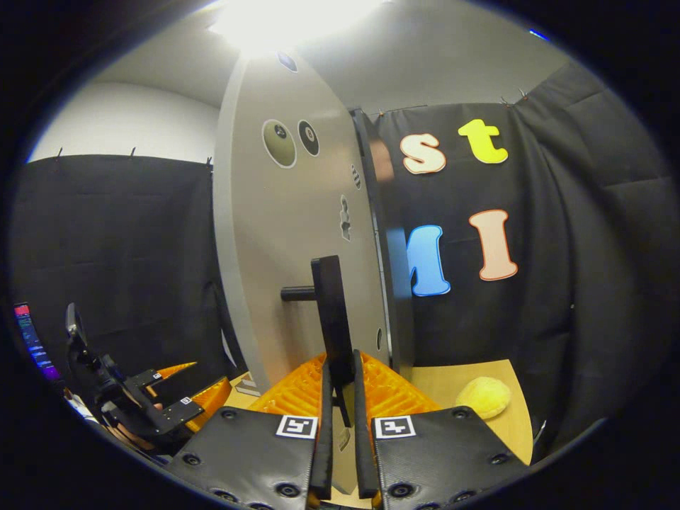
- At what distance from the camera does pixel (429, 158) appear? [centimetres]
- Roughly 82.8cm.
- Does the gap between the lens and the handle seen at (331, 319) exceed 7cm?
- Yes.
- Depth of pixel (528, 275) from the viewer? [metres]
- The depth is 0.659m.
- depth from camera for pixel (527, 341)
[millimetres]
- That's 646mm.
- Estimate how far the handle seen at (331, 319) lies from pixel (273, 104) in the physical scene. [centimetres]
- It comes to 18.9cm.
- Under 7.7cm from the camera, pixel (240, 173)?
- No.
